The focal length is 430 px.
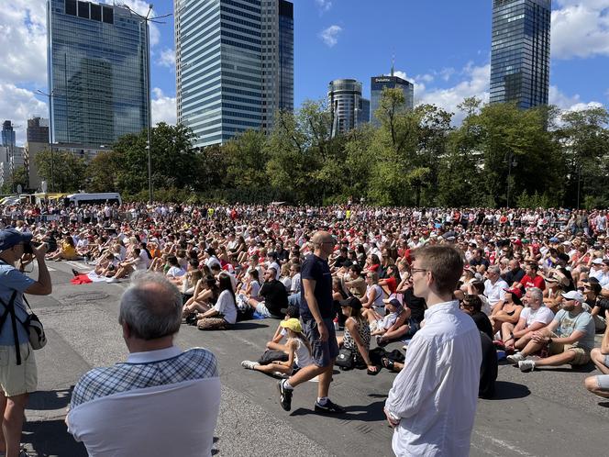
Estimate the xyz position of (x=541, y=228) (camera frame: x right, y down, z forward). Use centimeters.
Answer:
(1254, 2, 2288)

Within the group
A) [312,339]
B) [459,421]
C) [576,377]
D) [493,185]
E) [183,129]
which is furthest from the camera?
[183,129]

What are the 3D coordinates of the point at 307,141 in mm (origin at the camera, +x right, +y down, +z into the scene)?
(407, -10992, 54844)

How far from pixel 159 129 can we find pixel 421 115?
36677 mm

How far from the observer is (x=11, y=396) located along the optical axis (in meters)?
3.39

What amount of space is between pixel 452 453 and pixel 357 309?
396 centimetres

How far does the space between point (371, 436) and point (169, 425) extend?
3066mm

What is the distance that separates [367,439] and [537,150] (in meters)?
56.3

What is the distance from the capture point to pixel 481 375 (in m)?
5.14

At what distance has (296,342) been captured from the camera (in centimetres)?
531

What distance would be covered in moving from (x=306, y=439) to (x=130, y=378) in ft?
9.65

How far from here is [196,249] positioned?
14.2 metres

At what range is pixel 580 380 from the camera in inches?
226

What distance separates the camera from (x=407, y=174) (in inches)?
1825

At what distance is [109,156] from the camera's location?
66.1m

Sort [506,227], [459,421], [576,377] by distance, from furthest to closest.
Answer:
1. [506,227]
2. [576,377]
3. [459,421]

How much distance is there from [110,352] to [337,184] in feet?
159

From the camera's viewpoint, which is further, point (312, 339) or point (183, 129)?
point (183, 129)

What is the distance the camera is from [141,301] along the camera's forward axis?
1730 mm

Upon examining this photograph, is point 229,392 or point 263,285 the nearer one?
point 229,392

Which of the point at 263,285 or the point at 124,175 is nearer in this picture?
the point at 263,285

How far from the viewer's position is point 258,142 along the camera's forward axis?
6869 cm

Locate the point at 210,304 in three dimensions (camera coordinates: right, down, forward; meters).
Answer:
(-1.92, 1.54, 8.81)
